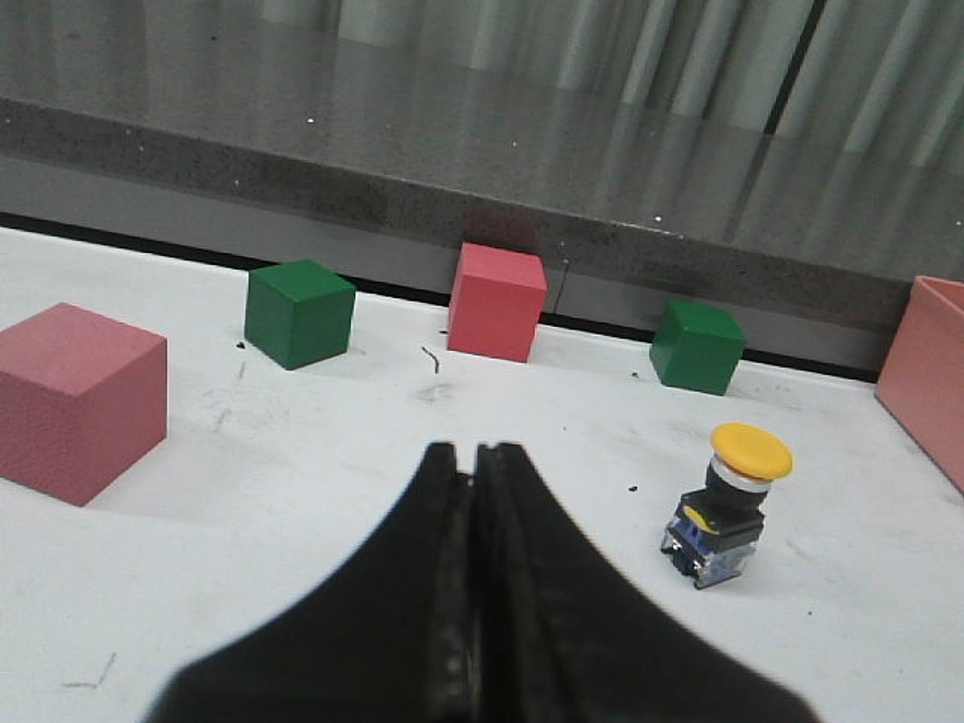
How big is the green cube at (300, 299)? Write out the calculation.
Real size ≈ 7.1 cm
Edge pixels: (295, 368), (303, 260)
Apparent size = √((303 − 295)² + (368 − 260)²) = 108 px
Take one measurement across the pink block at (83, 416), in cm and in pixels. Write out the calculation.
Real size ≈ 9.0 cm
Edge pixels: (83, 311), (83, 503)
Apparent size = 503 − 311 = 192 px
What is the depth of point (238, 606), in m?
0.298
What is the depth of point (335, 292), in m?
0.455
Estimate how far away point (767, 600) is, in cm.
36.6
